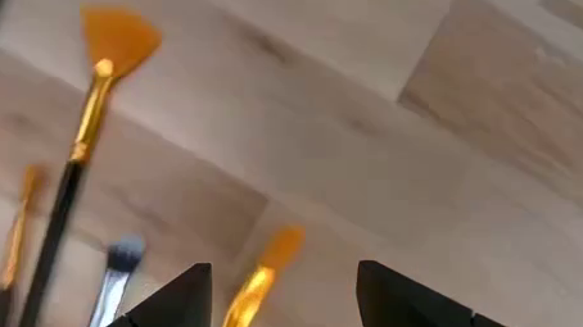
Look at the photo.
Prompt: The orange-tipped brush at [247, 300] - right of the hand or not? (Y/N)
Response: N

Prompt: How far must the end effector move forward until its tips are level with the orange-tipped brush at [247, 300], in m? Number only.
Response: 0.02

